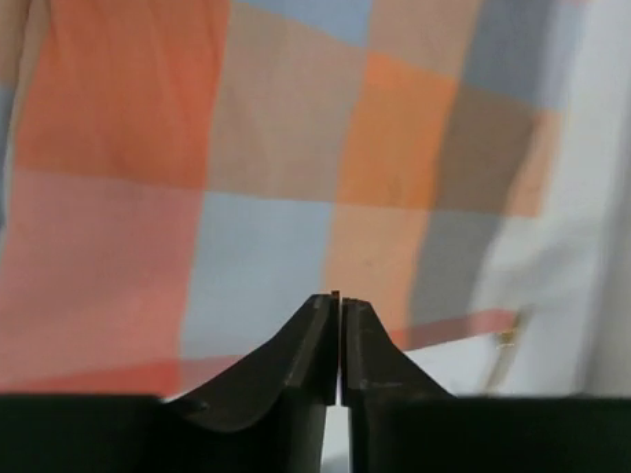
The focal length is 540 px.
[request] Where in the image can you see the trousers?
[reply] I can't find the trousers in this picture.
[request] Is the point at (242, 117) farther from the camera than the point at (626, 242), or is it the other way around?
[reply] the point at (626, 242)
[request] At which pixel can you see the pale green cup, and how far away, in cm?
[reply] There isn't a pale green cup in this view.
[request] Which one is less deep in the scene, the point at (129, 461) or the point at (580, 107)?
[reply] the point at (129, 461)
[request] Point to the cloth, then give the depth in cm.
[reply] (263, 121), 32.1 centimetres
